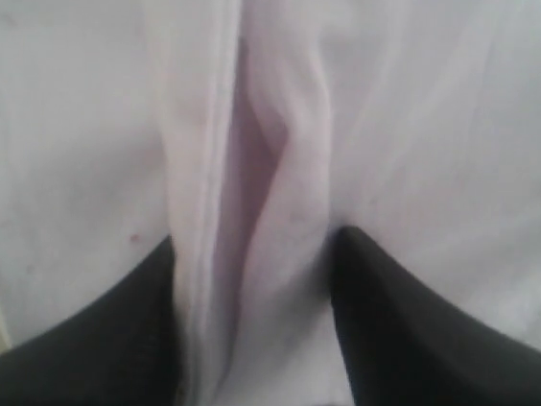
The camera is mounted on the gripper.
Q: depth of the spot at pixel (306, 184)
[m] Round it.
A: 0.13m
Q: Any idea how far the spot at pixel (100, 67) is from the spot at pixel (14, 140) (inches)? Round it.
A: 1in
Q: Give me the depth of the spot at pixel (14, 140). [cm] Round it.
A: 12cm
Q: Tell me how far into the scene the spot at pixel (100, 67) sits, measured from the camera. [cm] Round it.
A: 12cm
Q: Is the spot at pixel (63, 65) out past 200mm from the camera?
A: no
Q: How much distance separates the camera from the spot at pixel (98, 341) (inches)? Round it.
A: 3in
